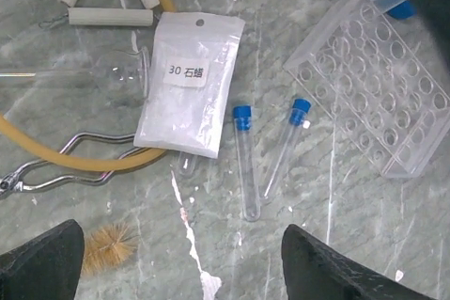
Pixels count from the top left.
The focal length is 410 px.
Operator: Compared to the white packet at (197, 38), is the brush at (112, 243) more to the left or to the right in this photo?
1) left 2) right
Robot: 1
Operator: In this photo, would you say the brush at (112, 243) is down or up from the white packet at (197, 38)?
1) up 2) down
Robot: 2
